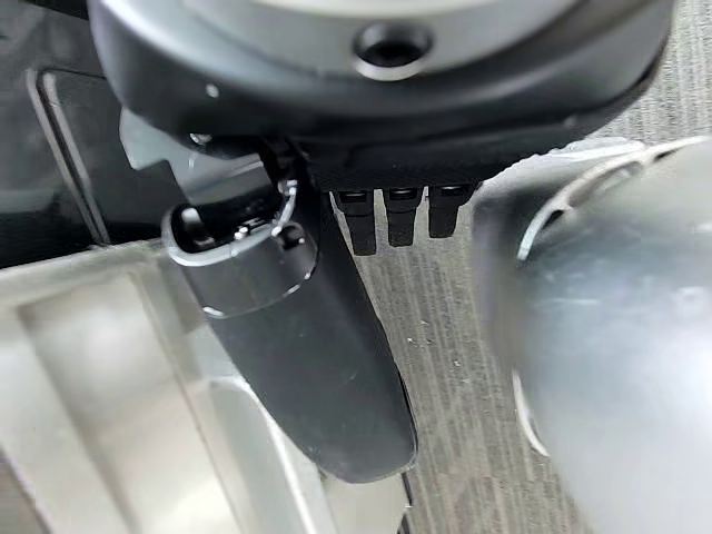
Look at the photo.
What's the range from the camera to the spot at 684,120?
0.454 m from the camera.
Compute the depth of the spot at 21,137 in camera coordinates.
It's about 0.152 m away.
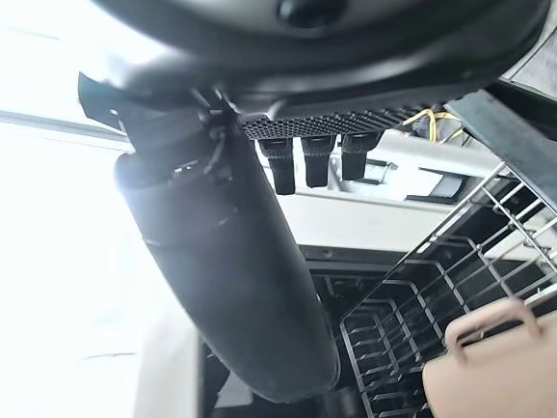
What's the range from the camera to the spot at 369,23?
0.046 m from the camera.
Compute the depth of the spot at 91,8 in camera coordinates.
It's about 0.042 m away.
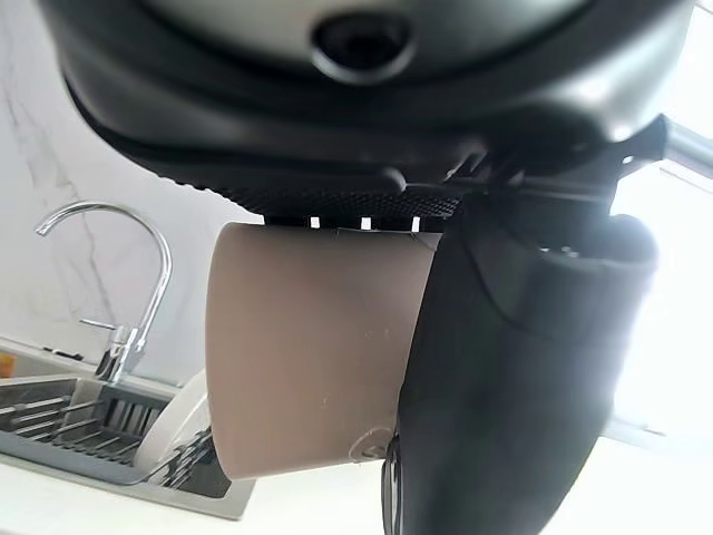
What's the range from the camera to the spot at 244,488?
0.352 m from the camera.
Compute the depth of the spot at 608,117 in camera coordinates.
It's about 0.049 m away.
